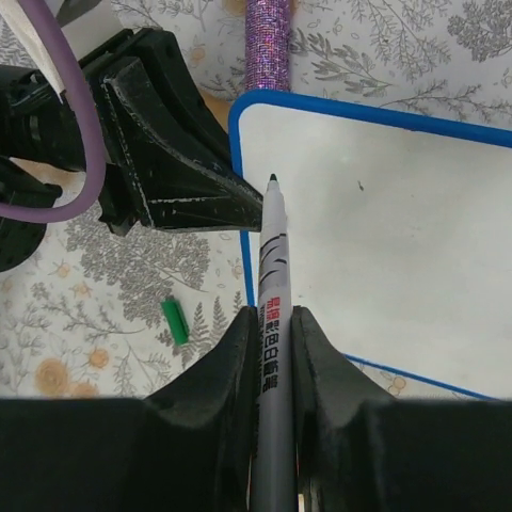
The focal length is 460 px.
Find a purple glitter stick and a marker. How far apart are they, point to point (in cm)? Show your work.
Purple glitter stick: pixel (274, 42), depth ~ 37.7 cm
Marker: pixel (277, 352), depth ~ 11.9 cm
Gap across the image ~ 20.3 cm
Depth gap = 37.7 - 11.9 = 25.8 cm
Straight-line distance = sqrt(gap across the image**2 + depth gap**2) = sqrt(20.3**2 + 25.8**2) = 32.8 cm
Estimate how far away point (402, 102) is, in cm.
38.1
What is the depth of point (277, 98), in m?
0.227
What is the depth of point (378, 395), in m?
0.079
